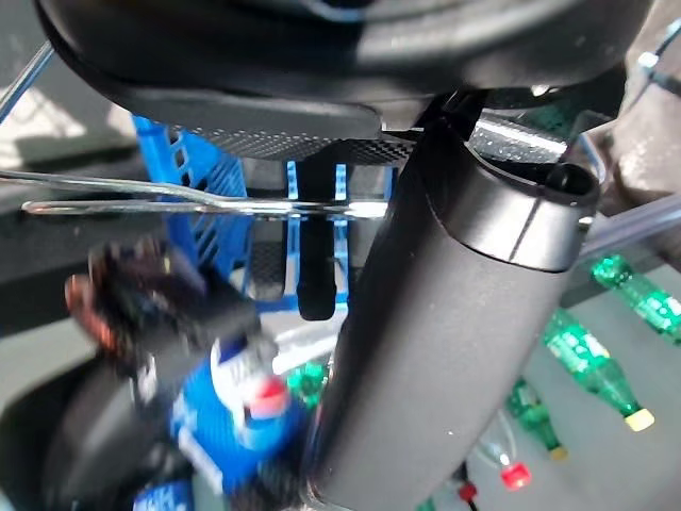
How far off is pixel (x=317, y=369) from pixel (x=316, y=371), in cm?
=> around 0.2 cm
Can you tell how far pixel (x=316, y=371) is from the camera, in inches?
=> around 18.3 in
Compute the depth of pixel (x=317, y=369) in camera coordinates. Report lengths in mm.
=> around 467 mm
